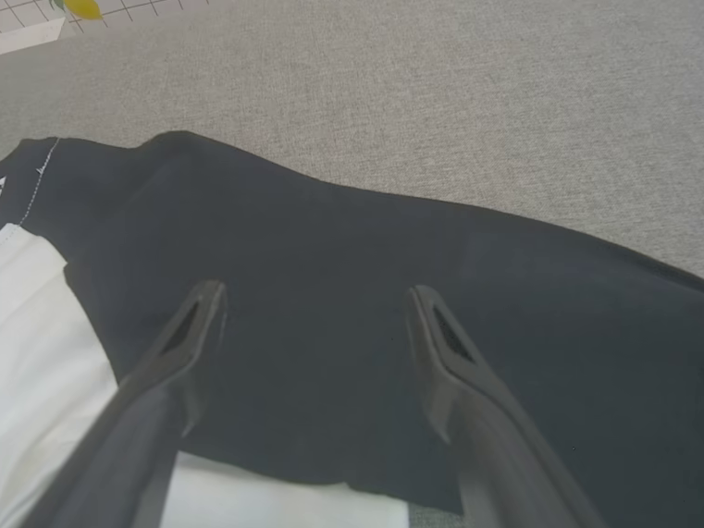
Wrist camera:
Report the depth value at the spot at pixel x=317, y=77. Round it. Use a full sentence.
The distance between the lens and the spot at pixel x=317, y=77 is 0.26 m.
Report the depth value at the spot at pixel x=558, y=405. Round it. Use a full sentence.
The distance between the lens and the spot at pixel x=558, y=405 is 0.17 m.
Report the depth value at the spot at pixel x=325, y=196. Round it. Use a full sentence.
The distance between the lens and the spot at pixel x=325, y=196 is 0.21 m.
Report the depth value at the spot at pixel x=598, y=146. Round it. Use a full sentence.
The distance between the lens and the spot at pixel x=598, y=146 is 0.22 m.
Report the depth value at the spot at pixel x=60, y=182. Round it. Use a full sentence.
The distance between the lens and the spot at pixel x=60, y=182 is 0.22 m.
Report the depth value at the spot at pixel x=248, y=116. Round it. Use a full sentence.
The distance between the lens and the spot at pixel x=248, y=116 is 0.25 m.
